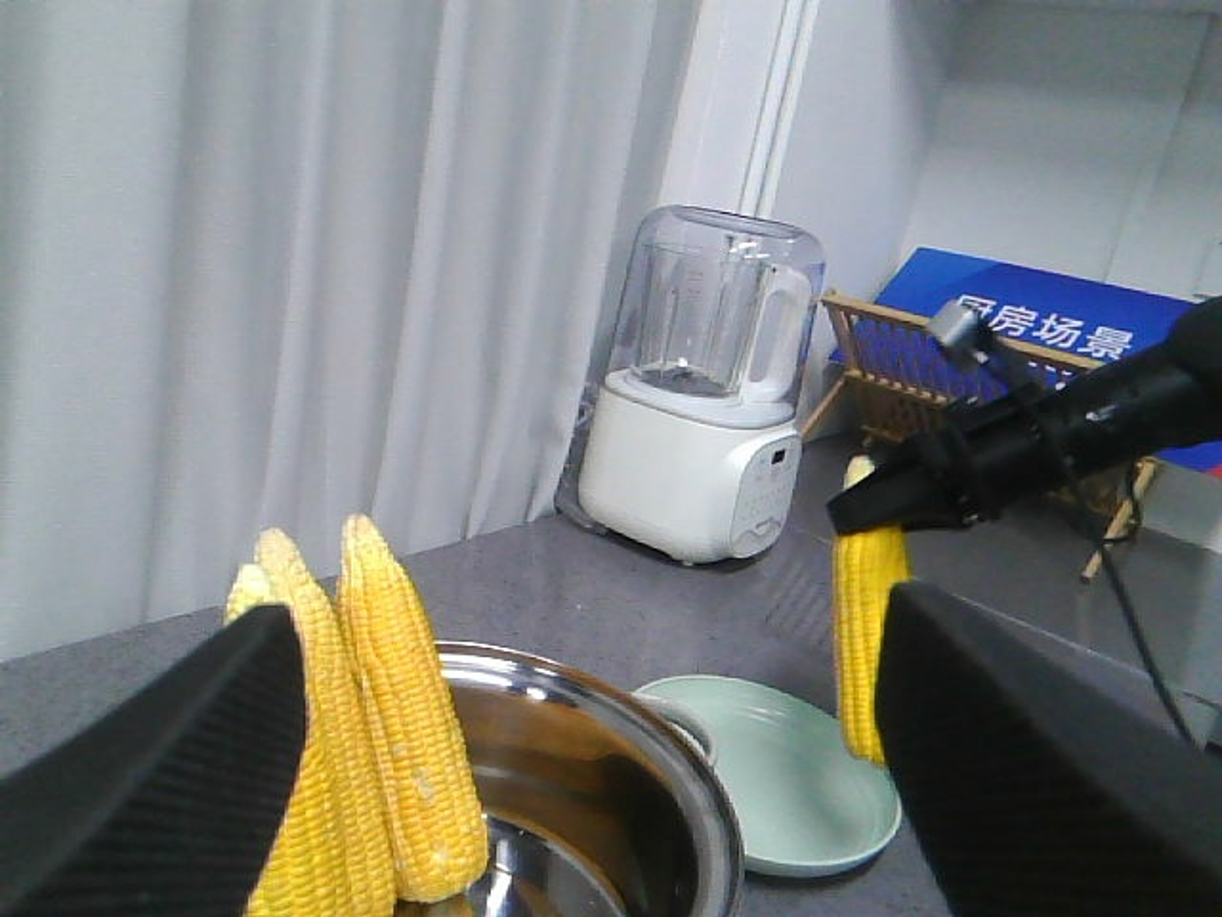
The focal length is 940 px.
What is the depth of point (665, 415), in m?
0.970
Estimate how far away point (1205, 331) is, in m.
0.514
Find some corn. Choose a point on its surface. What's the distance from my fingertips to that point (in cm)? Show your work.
Where the fingertips would meet: at (587, 657), depth ≈ 12.0 cm
Corn: at (440, 835), depth ≈ 43.6 cm
Forward = object depth − fingertip depth = 43.6 − 12.0 = 31.6 cm
Right of the fingertips ≈ -6.7 cm
Down from the fingertips ≈ 15.9 cm
Total distance = √(forward² + right² + down²) = √(31.6² + (-6.7)² + 15.9²) = 36.0 cm
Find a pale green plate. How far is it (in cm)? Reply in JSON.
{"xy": [816, 810], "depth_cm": 64.6}
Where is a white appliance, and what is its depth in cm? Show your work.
Position in the image: (694, 449)
Edge pixels: (670, 555), (745, 217)
Span in the image = √((745 − 670)² + (555 − 217)²) = 346 px
Actual span ≈ 36.7 cm
Distance from the camera = focal length × actual span / span in the image = 940 × 36.7 / 346 = 99.7 cm
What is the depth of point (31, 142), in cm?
56.4
